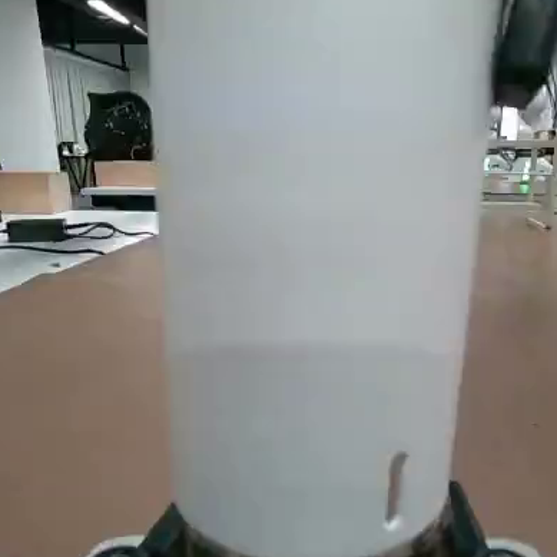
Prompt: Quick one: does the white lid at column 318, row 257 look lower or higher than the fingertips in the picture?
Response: higher

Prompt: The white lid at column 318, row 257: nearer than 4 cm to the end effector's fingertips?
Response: no

